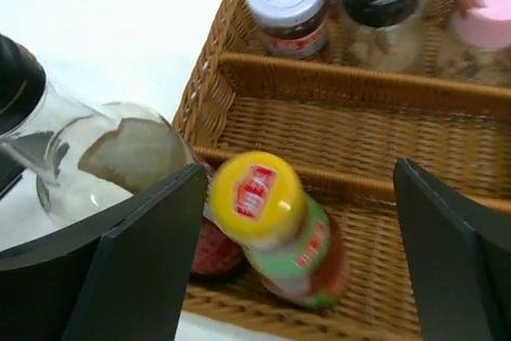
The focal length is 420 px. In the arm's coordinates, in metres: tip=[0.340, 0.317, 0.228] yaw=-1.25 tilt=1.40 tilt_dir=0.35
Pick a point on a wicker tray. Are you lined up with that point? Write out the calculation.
Wicker tray: at (472, 97)
Going straight down, the gripper lands at: (304, 181)
Gap right in the image: about 0.101 m
Gap up in the image: about 0.111 m
Image right, in the arm's axes = (cos(yaw), sin(yaw)) = (cos(-1.25), sin(-1.25)) = (0.315, -0.949)
Image up, in the arm's axes = (-sin(yaw), cos(yaw)) = (0.949, 0.315)
Move = gap right * image right + gap up * image up = 0.101 * (0.315, -0.949) + 0.111 * (0.949, 0.315) = (0.137, -0.061) m
Target = tip + move = (0.340, 0.317) + (0.137, -0.061) = (0.477, 0.256) m
Distance to move = sqrt(0.137^2 + (-0.061)^2) = 0.150 m
Lined up (within 0.02 m)? 0.150 >= 0.02, so no
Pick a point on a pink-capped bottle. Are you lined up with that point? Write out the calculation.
Pink-capped bottle: at (492, 22)
Going straight down, the gripper lands at: (304, 181)
Gap right in the image: about 0.107 m
Gap up in the image: about 0.127 m
Image right, in the arm's axes = (cos(yaw), sin(yaw)) = (cos(-1.25), sin(-1.25)) = (0.315, -0.949)
Image up, in the arm's axes = (-sin(yaw), cos(yaw)) = (0.949, 0.315)
Move = gap right * image right + gap up * image up = 0.107 * (0.315, -0.949) + 0.127 * (0.949, 0.315) = (0.154, -0.062) m
Target = tip + move = (0.340, 0.317) + (0.154, -0.062) = (0.494, 0.255) m
Distance to move = sqrt(0.154^2 + (-0.062)^2) = 0.166 m
Lined up (within 0.02 m)? 0.166 >= 0.02, so no
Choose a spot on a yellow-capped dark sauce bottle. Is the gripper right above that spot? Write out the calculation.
Yellow-capped dark sauce bottle: at (281, 233)
Going straight down, the gripper lands at: (304, 181)
Gap right in the image: about -0.009 m
Gap up in the image: about -0.018 m
Image right, in the arm's axes = (cos(yaw), sin(yaw)) = (cos(-1.25), sin(-1.25)) = (0.315, -0.949)
Image up, in the arm's axes = (-sin(yaw), cos(yaw)) = (0.949, 0.315)
Move = gap right * image right + gap up * image up = -0.009 * (0.315, -0.949) + (-0.018) * (0.949, 0.315) = (-0.020, 0.003) m
Target = tip + move = (0.340, 0.317) + (-0.020, 0.003) = (0.320, 0.320) m
Distance to move = sqrt((-0.020)^2 + 0.003^2) = 0.02022 m
Lined up (within 0.02 m)? 0.02022 >= 0.02, so no
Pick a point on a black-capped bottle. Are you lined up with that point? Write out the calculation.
Black-capped bottle: at (379, 0)
Going straight down, the gripper lands at: (304, 181)
Gap right in the image: about 0.038 m
Gap up in the image: about 0.153 m
Image right, in the arm's axes = (cos(yaw), sin(yaw)) = (cos(-1.25), sin(-1.25)) = (0.315, -0.949)
Image up, in the arm's axes = (-sin(yaw), cos(yaw)) = (0.949, 0.315)
Move = gap right * image right + gap up * image up = 0.038 * (0.315, -0.949) + 0.153 * (0.949, 0.315) = (0.157, 0.012) m
Target = tip + move = (0.340, 0.317) + (0.157, 0.012) = (0.497, 0.329) m
Distance to move = sqrt(0.157^2 + 0.012^2) = 0.157 m
Lined up (within 0.02 m)? 0.157 >= 0.02, so no
